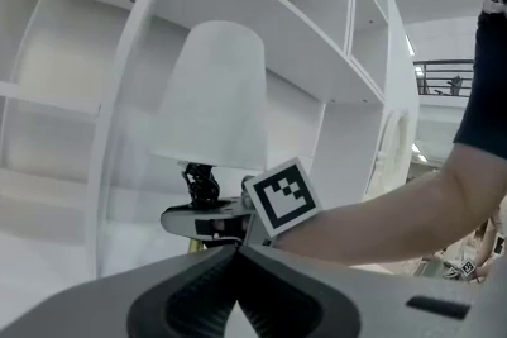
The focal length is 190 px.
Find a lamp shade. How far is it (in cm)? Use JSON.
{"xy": [214, 93], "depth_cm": 18.7}
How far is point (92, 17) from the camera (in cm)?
30.6
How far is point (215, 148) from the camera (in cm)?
18.2
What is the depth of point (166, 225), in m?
0.225
